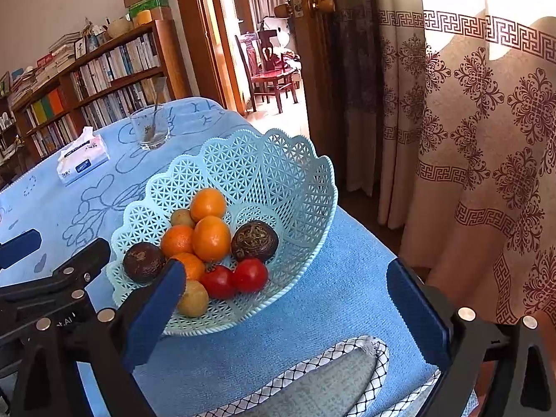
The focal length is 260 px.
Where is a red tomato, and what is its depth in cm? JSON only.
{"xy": [250, 275], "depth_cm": 17.5}
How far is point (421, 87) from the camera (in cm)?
69.3
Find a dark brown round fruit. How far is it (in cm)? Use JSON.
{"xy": [255, 239], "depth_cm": 19.7}
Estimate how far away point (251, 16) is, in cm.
377.6
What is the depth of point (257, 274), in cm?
17.5
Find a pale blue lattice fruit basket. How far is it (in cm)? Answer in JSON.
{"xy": [271, 177], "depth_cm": 26.1}
